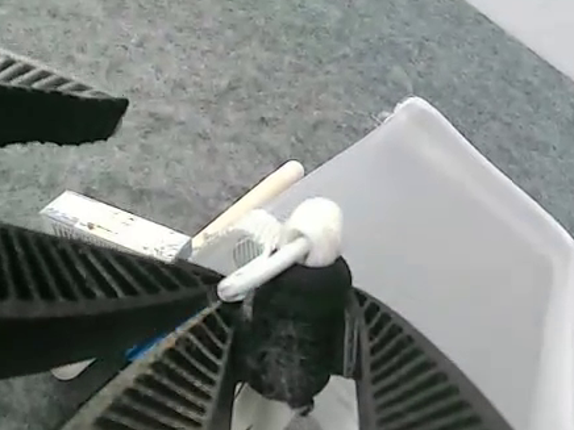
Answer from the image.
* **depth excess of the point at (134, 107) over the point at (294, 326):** 18.6 cm
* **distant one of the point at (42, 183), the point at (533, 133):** The point at (533, 133)
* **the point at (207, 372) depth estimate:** 10.1 cm
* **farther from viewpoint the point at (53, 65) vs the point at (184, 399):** The point at (53, 65)
